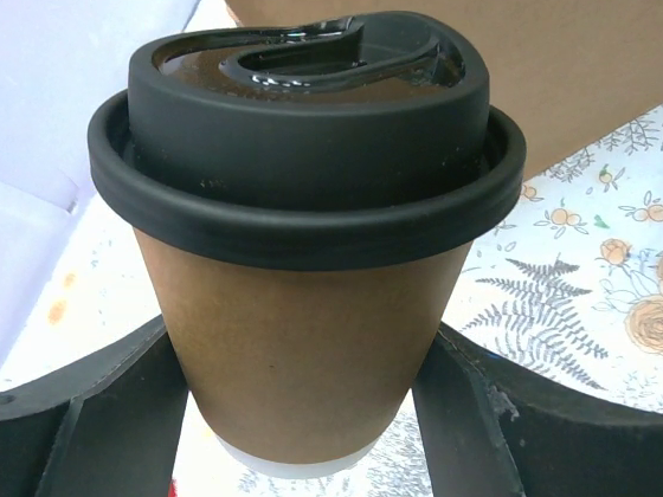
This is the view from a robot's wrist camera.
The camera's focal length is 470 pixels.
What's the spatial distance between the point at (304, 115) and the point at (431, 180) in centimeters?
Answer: 2.4 cm.
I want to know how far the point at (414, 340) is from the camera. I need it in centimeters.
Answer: 10.1 cm.
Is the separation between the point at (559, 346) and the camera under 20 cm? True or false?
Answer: False.
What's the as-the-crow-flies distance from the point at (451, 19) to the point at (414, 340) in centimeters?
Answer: 17.3 cm.
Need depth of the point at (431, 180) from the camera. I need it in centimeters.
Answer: 7.8 cm.
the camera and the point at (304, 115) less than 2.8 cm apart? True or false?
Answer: False.
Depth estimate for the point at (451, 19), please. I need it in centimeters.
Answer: 21.6 cm.
